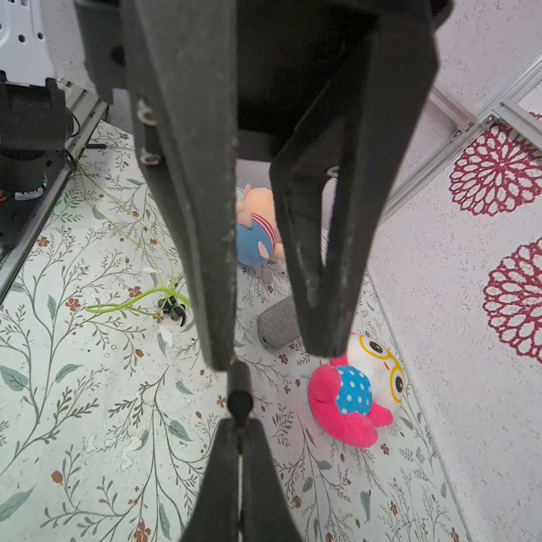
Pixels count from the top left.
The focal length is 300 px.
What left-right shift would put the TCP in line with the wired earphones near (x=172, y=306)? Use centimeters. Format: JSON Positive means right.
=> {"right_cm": -10}
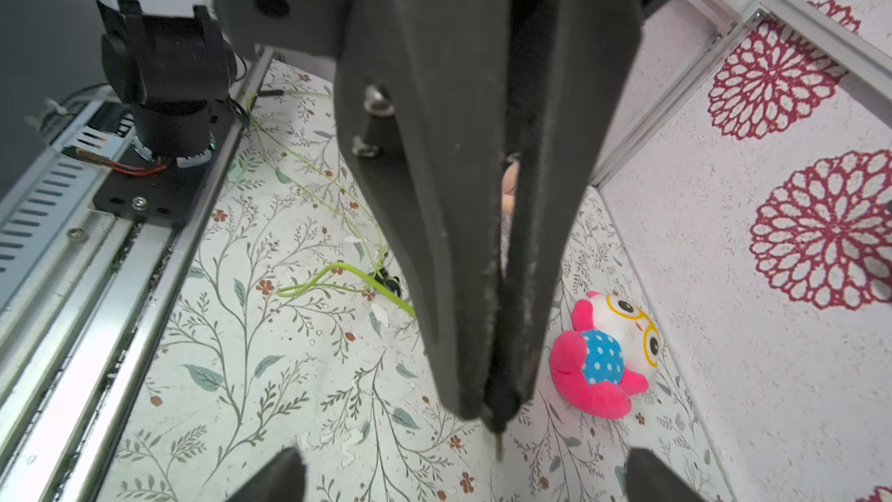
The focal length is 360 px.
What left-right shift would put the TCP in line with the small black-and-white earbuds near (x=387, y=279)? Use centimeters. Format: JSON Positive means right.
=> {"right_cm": -10}
